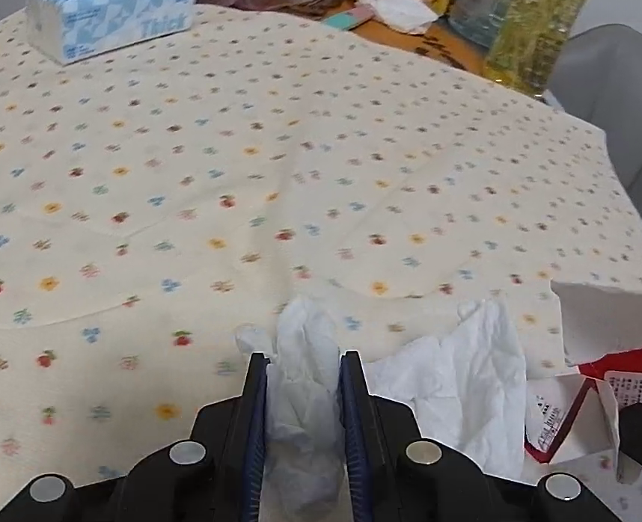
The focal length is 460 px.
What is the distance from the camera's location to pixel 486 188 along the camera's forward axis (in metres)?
0.316

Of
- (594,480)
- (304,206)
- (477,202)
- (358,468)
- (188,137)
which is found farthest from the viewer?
(477,202)

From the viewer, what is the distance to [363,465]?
77 mm

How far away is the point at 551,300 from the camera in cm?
24.9

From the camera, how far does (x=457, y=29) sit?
2.157ft

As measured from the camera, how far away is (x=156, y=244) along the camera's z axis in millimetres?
204

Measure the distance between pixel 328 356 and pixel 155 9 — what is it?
0.358 meters

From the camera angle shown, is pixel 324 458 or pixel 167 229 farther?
pixel 167 229

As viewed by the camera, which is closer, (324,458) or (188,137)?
(324,458)

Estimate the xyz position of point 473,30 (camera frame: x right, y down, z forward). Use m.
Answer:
(0.247, -0.366, 0.643)

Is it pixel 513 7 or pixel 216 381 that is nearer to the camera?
pixel 216 381

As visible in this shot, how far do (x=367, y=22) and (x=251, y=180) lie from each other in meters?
0.421

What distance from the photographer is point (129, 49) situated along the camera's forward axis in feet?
1.128

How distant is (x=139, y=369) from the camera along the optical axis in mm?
161

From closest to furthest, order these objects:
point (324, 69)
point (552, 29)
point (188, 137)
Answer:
point (188, 137)
point (324, 69)
point (552, 29)

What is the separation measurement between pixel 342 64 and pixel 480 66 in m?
0.250

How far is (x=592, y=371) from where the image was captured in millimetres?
152

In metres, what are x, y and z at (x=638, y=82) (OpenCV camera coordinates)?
(0.540, -0.295, 0.599)

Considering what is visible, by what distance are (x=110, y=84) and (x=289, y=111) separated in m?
0.135

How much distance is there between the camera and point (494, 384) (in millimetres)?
116

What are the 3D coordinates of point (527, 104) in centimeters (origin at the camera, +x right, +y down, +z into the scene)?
(23.6, -17.6, 46.6)

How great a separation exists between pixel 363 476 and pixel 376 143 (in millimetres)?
275

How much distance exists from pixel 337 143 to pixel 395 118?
7.9 centimetres
